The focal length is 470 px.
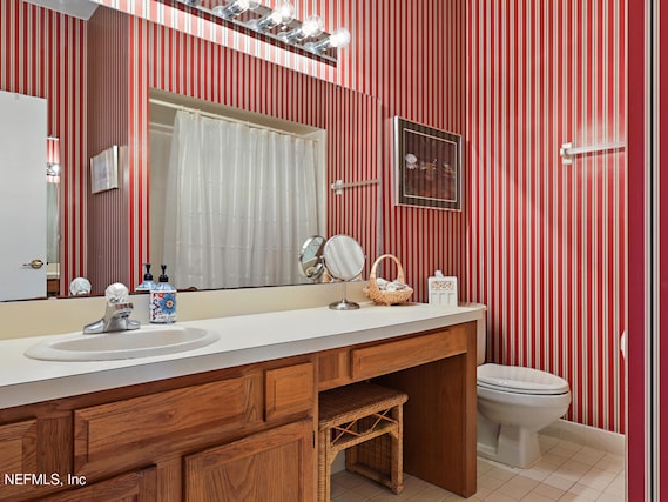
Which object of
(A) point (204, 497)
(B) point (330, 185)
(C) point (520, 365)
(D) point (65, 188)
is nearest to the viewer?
(A) point (204, 497)

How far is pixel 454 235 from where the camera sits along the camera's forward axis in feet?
9.88

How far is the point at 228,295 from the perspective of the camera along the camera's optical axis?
184 centimetres

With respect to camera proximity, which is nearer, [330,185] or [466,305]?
[330,185]

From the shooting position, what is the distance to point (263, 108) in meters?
2.01

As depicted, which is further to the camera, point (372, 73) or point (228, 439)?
point (372, 73)

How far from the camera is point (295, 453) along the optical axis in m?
1.36

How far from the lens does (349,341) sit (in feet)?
4.99

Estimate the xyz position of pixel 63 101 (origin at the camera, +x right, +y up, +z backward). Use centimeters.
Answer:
(-86, 48, -150)

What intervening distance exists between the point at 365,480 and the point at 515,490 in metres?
0.68

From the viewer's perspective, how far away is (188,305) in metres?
1.72

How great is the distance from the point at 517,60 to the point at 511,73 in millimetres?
78

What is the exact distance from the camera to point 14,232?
55.7 inches

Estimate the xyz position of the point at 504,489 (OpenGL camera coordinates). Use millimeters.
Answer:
(775, -1085, -2139)

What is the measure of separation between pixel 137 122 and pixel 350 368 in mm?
1131

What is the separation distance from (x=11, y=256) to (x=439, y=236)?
2192 millimetres

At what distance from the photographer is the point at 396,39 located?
262 centimetres

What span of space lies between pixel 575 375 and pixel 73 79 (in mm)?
2763

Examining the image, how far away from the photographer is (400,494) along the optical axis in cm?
210

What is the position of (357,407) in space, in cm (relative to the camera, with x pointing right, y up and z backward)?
(9, -63, -189)

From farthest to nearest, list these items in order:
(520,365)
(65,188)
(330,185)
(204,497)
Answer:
(520,365)
(330,185)
(65,188)
(204,497)

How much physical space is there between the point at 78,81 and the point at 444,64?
218cm

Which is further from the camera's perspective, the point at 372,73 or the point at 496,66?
the point at 496,66
